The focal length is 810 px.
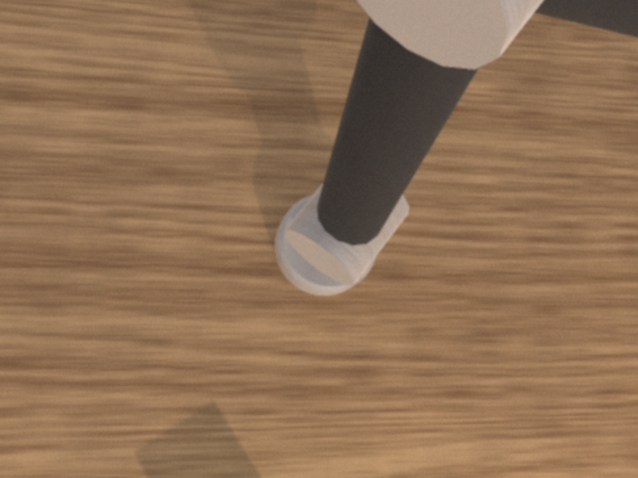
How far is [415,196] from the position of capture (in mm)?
749

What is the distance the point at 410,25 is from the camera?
271mm

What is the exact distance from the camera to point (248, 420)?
686mm

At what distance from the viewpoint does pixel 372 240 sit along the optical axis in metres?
0.592

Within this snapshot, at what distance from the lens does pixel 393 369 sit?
71.4 centimetres

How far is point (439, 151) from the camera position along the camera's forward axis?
0.761m

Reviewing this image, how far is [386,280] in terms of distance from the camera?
2.391 ft
